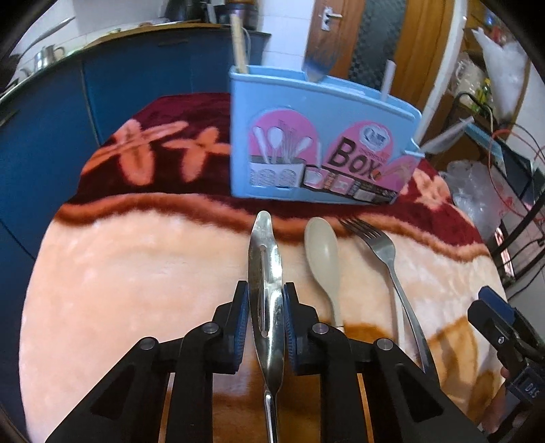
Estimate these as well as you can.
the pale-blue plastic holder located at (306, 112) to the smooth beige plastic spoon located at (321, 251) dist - 97 millimetres.
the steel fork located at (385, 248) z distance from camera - 148 millimetres.
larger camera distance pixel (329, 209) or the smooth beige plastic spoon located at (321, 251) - Pixel (329, 209).
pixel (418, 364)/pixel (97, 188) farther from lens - Pixel (97, 188).
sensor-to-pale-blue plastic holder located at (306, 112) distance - 124 millimetres.
